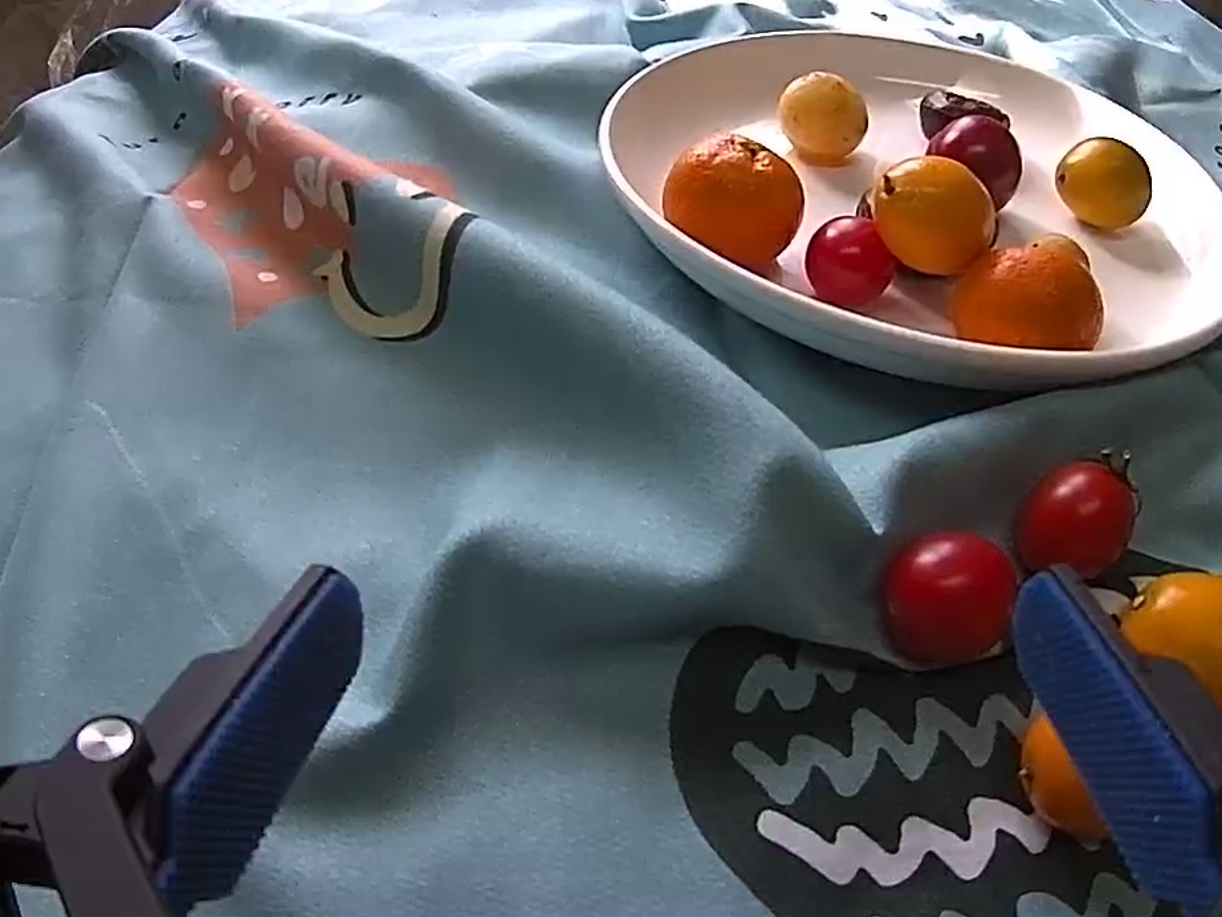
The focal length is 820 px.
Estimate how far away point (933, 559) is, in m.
0.16
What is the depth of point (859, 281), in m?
0.24
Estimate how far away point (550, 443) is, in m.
0.20
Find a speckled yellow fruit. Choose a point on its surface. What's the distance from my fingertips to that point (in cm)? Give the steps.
Where the fingertips would meet: pixel (683, 549), depth ≈ 13.1 cm
Speckled yellow fruit: pixel (821, 110), depth ≈ 31.5 cm
Forward = object depth - fingertip depth = 31.5 - 13.1 = 18.4 cm
Right of the fingertips ≈ 5.5 cm
Down from the fingertips ≈ -12.6 cm
Straight-line distance = sqrt(forward^2 + right^2 + down^2) = sqrt(18.4^2 + 5.5^2 + (-12.6)^2) = 23.0 cm
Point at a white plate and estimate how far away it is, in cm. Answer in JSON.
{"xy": [1174, 278], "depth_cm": 27.1}
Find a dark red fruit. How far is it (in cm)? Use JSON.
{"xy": [946, 583], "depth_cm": 16.1}
